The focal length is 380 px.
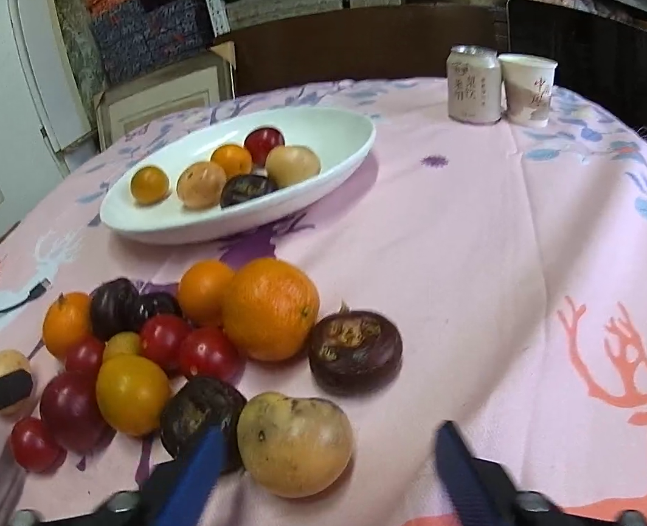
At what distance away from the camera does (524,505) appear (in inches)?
2.36

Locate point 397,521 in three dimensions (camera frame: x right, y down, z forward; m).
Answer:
(0.024, 0.082, 0.098)

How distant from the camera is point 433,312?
18.4cm

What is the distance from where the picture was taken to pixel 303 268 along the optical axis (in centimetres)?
22.6

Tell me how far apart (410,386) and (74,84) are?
170.5 cm

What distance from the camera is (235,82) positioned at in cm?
115.5

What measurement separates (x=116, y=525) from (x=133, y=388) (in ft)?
0.307

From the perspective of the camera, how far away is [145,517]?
60mm

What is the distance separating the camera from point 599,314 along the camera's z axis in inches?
6.23

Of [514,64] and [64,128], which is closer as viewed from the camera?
[514,64]

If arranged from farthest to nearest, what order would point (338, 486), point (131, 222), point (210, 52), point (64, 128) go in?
point (64, 128)
point (210, 52)
point (131, 222)
point (338, 486)

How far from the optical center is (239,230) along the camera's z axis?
0.243 metres

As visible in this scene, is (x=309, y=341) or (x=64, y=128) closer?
(x=309, y=341)

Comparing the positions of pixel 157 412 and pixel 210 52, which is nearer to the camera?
pixel 157 412

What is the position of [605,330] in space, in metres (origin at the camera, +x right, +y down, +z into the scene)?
(0.147, 0.028, 0.154)

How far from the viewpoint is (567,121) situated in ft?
1.261

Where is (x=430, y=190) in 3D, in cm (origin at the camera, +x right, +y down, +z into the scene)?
(8.2, -5.9, 28.2)

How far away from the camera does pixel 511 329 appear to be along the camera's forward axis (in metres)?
0.167

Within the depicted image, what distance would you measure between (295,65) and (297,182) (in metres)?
1.012

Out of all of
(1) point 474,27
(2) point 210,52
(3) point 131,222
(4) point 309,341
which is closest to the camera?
(4) point 309,341

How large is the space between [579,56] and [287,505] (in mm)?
1258

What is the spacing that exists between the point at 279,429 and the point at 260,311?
0.188ft

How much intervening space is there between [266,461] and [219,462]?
0.054 feet
